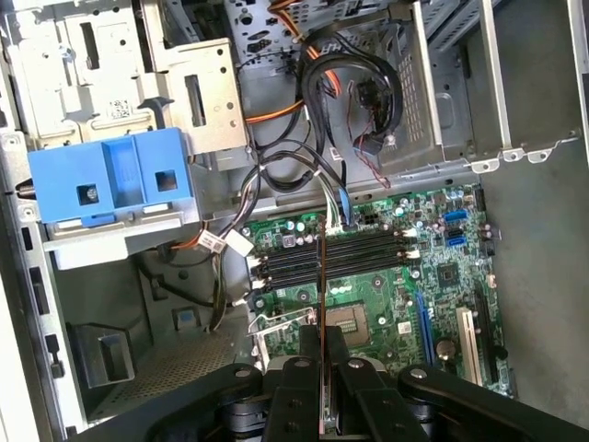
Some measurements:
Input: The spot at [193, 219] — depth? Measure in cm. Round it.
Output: Around 21 cm
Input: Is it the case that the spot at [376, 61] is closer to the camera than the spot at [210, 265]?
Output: Yes
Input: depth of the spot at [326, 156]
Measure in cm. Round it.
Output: Around 35 cm
